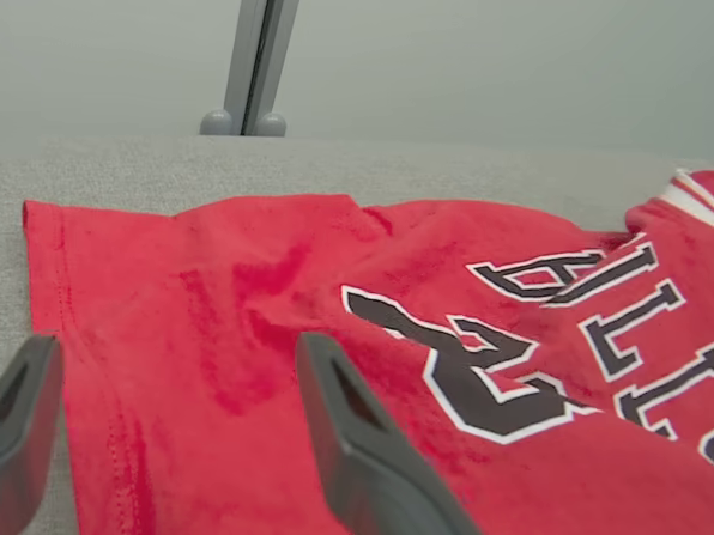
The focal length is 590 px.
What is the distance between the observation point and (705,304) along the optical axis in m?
0.300

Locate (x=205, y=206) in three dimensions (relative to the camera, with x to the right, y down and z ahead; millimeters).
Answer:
(-73, -30, 284)

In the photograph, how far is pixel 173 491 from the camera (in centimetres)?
15.8

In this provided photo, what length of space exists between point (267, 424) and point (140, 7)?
549 millimetres

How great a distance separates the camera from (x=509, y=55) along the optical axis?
828 millimetres

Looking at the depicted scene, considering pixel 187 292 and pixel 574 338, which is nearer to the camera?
pixel 187 292

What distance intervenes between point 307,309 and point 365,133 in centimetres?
61.2

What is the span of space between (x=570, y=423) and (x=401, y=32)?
620mm

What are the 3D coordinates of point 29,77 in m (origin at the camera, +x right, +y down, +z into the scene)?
(-0.353, -0.212, 0.583)

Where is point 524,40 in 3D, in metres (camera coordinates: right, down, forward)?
(0.204, -0.287, 0.822)

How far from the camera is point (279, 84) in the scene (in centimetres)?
72.3

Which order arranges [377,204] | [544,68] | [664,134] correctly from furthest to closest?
[664,134] > [544,68] > [377,204]

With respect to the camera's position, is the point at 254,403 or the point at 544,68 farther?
the point at 544,68

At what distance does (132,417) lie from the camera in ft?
0.557

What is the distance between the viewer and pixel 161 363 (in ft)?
0.651

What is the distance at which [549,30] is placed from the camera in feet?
2.716

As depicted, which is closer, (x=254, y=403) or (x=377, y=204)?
(x=254, y=403)

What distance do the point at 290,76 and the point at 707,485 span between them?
2.010 feet

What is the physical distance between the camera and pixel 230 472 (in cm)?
17.5

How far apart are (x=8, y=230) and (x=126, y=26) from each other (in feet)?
1.413

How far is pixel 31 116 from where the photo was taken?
0.611 meters

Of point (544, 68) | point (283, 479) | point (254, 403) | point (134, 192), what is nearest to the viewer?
point (283, 479)

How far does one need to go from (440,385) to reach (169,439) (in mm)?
98
